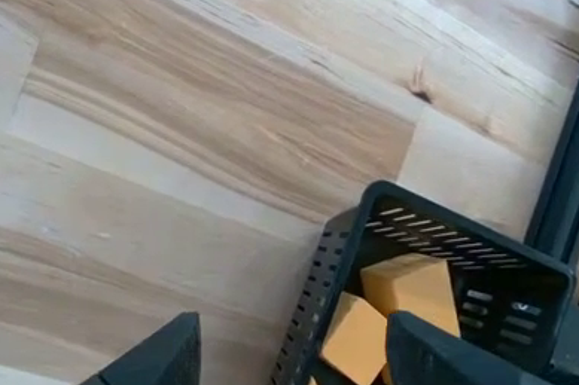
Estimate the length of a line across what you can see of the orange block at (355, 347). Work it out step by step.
Actual size ≈ 3.1 cm
Edges: (346, 375), (370, 306)
Size in pixels = √((370 - 346)² + (375 - 306)²) = 73 px
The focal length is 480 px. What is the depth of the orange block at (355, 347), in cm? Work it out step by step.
Distance = focal length · actual size / size in pixels = 480 · 3.1 / 73 = 20.4 cm
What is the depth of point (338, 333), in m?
0.203
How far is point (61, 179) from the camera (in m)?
0.195
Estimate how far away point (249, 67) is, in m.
0.214
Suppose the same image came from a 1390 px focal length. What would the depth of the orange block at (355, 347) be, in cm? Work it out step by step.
Distance = focal length · actual size / size in pixels = 1390 · 3.1 / 73 = 59.0 cm
